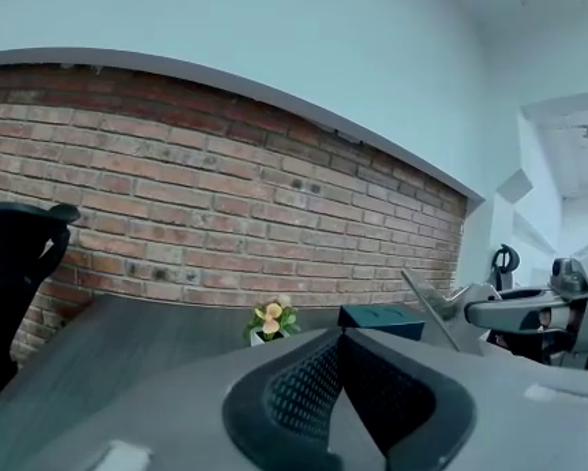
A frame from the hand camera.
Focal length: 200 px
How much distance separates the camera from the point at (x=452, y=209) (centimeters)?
About 98 cm

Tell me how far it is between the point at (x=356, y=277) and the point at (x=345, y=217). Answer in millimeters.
About 256 mm

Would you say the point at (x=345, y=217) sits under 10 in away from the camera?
No

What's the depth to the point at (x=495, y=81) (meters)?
About 0.77 m

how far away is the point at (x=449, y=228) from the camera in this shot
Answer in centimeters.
About 98 cm

